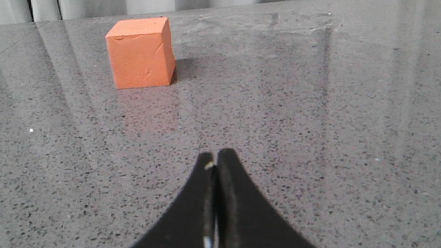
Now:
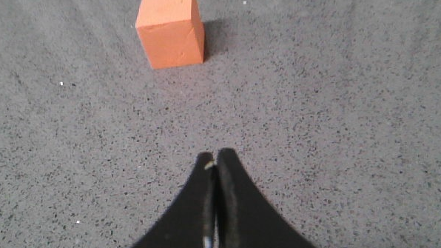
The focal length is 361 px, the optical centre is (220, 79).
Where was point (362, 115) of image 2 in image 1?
[325, 122]
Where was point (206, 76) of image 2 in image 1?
[170, 94]
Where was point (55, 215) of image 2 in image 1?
out of view
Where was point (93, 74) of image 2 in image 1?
[53, 91]
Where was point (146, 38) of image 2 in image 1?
[114, 49]
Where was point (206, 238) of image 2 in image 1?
on the gripper
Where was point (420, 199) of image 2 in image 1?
[387, 187]
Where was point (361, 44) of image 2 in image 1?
[325, 75]
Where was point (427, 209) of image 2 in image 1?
[395, 195]
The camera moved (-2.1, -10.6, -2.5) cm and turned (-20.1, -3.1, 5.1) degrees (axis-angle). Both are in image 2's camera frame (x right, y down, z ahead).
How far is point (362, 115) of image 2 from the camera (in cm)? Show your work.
Match in image 1: (325, 122)
Lens distortion: small
Without the rotation = (325, 122) rotated by (20.1, 3.1, -5.1) degrees = (347, -18)
Shift in y = -18 − 115 = -133 px
Pixels from centre = -18 − 79 = -97 px
Depth = (focal length × move down − pixels from centre × move ahead) / shift = (361 × (-10.6) − (-97) × (-2.5)) / (-133) = (-3826.6 − 242.5) / (-133) = -4069.1 / (-133) = 30.6 cm
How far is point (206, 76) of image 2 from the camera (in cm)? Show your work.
Match in image 1: (170, 94)
Lens distortion: small
Without the rotation = (170, 94) rotated by (20.1, 3.1, -5.1) degrees = (184, -32)
Shift in y = -32 − 76 = -108 px
Pixels from centre = -32 − 79 = -111 px
Depth = (focal length × move down − pixels from centre × move ahead) / shift = (361 × (-10.6) − (-111) × (-2.5)) / (-108) = (-3826.6 − 277.5) / (-108) = -4104.1 / (-108) = 38.0 cm
